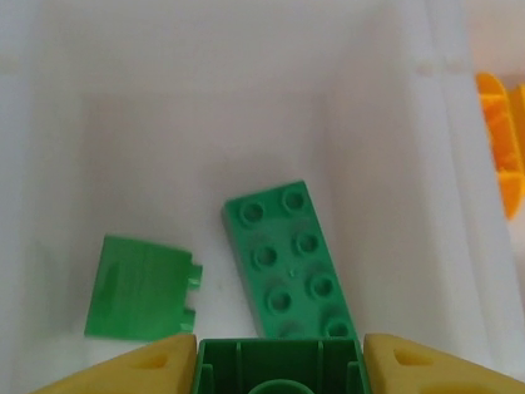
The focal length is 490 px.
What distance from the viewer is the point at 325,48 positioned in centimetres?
17.7

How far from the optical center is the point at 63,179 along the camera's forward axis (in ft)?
0.563

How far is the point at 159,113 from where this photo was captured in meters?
0.202

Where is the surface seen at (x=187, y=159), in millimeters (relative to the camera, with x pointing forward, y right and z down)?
(200, -30, -16)

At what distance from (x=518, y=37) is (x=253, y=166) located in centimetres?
11.4

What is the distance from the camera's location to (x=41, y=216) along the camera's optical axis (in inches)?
5.52

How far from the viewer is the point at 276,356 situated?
8.9cm

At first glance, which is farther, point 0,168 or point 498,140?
point 498,140

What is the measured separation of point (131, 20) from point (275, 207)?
0.265ft

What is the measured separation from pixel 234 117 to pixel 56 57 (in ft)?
0.240

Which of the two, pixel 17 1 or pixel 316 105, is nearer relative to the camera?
pixel 17 1

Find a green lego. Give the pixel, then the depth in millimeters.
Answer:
(277, 387), 85 millimeters

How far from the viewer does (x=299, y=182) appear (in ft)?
0.609

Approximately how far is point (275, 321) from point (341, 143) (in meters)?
0.074

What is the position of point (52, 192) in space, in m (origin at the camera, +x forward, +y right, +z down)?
(0.155, -0.065, -0.001)

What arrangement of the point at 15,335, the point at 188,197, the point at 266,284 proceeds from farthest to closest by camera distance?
the point at 188,197, the point at 266,284, the point at 15,335

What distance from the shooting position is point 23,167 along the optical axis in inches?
4.75

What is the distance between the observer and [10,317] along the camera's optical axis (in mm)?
113
